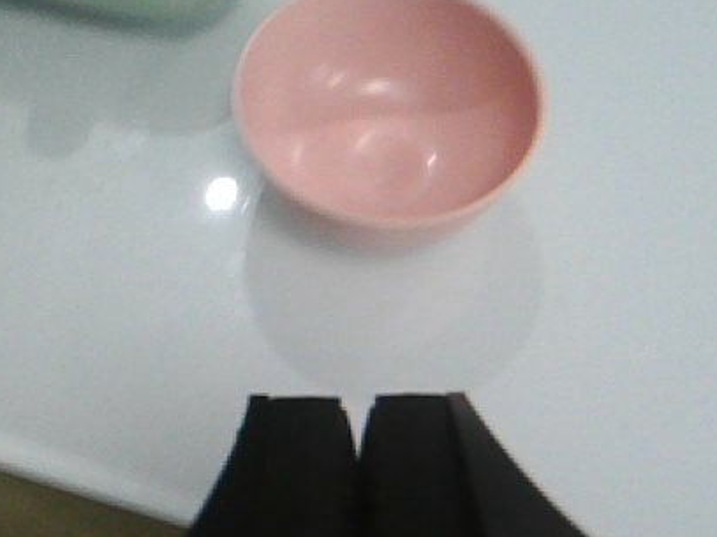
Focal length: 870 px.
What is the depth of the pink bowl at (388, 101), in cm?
39.0
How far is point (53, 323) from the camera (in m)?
0.37
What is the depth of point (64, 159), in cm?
41.4
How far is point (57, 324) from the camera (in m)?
0.37
